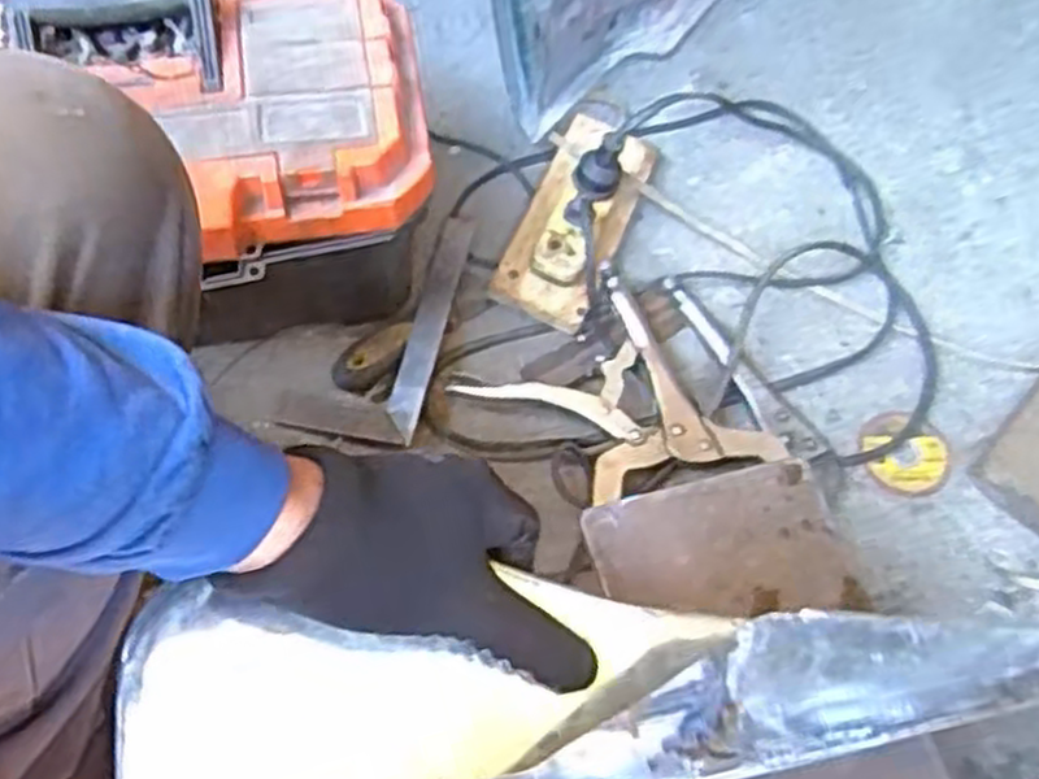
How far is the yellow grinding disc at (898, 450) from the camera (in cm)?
79.1
